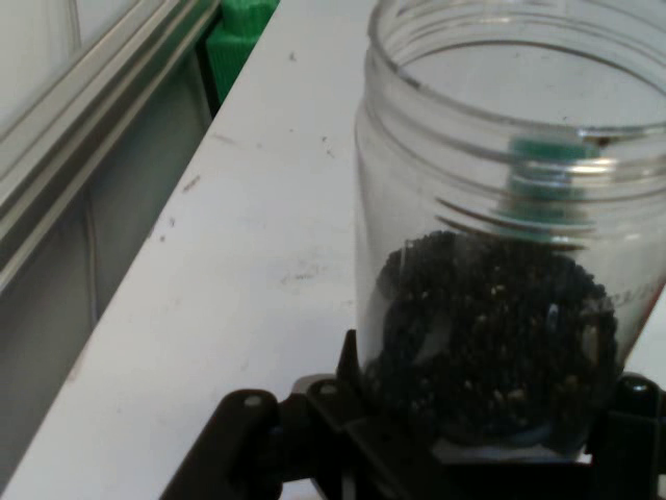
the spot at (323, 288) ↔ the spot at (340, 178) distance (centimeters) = 9.7
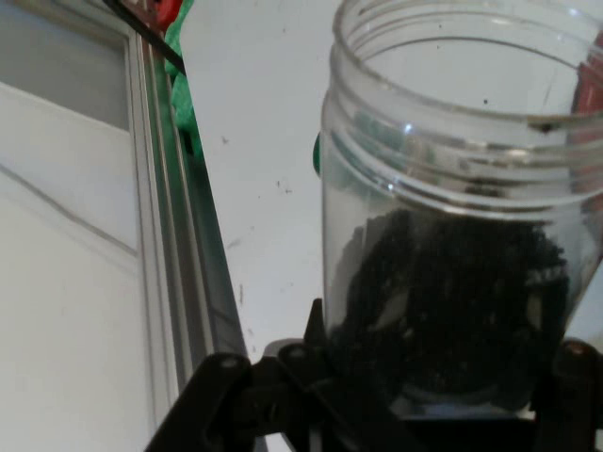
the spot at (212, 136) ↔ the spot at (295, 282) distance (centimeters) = 24.5
